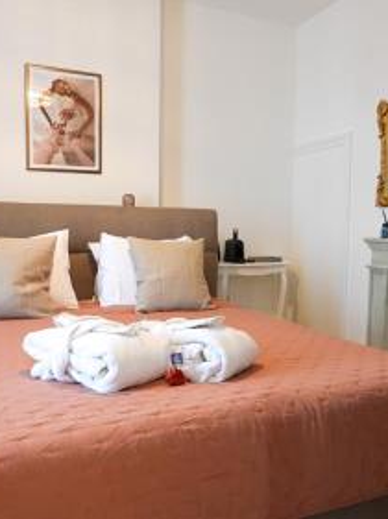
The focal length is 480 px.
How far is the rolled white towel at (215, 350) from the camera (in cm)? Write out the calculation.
Edges: (182, 359), (259, 350)
Real span ≈ 24.9 cm
Apparent span = √((259 - 182)² + (359 - 350)²) = 78 px
Distance = focal length · real span / apparent span = 480 · 24.9 / 78 = 153.2 cm
